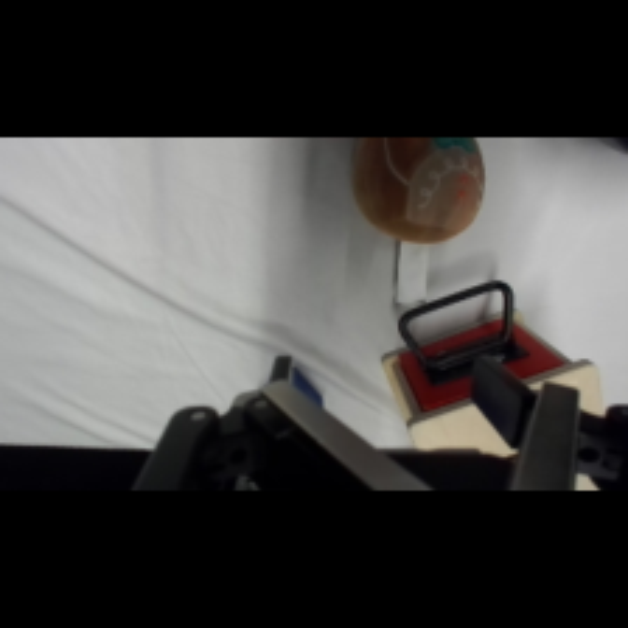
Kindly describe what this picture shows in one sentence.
The picture shows an open gripper above a white cloth, with a pale box that has a red top and a black loop handle, and a rounded brown object with painted decoration nearby.
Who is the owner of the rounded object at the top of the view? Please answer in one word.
Unknown
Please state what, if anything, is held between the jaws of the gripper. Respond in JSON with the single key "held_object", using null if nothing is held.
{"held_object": null}
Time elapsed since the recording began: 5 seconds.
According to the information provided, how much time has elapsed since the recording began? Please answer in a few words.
5 seconds
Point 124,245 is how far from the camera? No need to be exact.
320 millimeters
